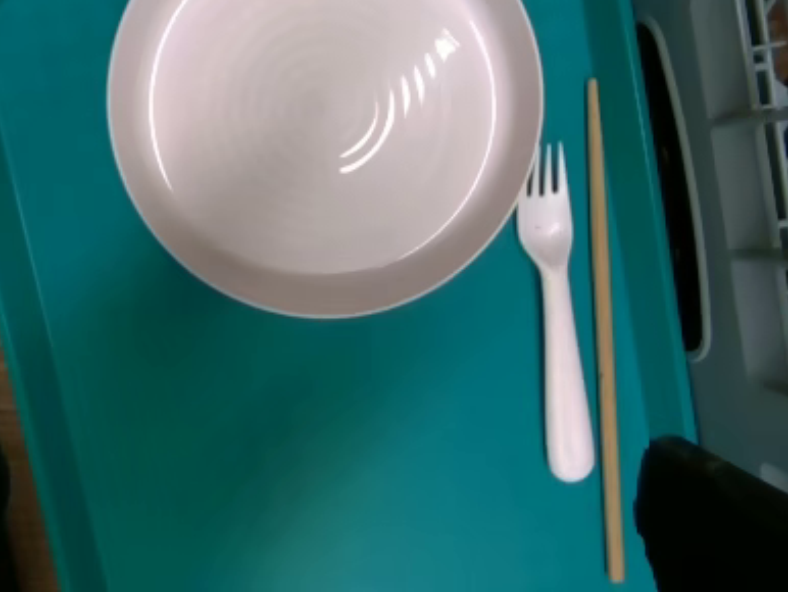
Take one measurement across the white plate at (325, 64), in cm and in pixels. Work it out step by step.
Physical span ≈ 18.5 cm
Edge pixels: (109, 97), (542, 97)
Span in the image = 542 − 109 = 433 px
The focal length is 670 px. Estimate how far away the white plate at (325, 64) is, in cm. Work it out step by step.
Depth = focal length × physical span / span in the image = 670 × 18.5 / 433 = 28.6 cm
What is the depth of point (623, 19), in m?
0.288
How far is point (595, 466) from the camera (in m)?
0.317
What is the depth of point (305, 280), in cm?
30.1
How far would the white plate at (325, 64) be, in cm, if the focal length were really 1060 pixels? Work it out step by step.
Depth = focal length × physical span / span in the image = 1060 × 18.5 / 433 = 45.3 cm
